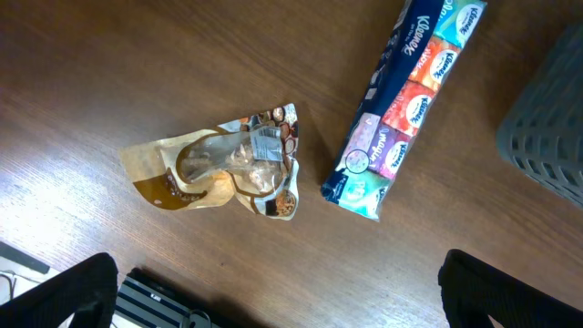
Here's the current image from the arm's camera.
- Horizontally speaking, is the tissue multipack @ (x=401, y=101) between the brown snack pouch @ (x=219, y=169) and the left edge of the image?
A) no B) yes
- A
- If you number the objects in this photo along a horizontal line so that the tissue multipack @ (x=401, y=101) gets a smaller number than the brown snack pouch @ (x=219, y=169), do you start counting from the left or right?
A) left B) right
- B
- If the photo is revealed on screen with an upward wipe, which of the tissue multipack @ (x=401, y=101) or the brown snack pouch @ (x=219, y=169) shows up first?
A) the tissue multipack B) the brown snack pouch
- B
